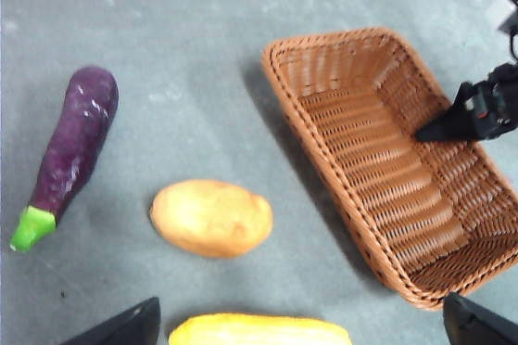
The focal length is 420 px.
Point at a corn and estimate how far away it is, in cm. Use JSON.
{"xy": [227, 343], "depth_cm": 29.2}
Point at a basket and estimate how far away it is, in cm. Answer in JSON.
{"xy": [435, 220], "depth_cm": 45.7}
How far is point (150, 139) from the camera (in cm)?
38.6
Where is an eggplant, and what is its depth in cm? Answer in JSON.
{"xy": [75, 146], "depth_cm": 32.0}
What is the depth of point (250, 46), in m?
0.492
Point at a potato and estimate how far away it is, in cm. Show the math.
Location: (208, 217)
Edge pixels: (153, 203), (269, 232)
Apparent span = √((269 - 153)² + (232 - 203)²) = 120 px
Actual span ≈ 9.0 cm
Distance from the camera = focal length · actual span / apparent span = 420 · 9.0 / 120 = 31.5 cm
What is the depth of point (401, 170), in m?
0.477
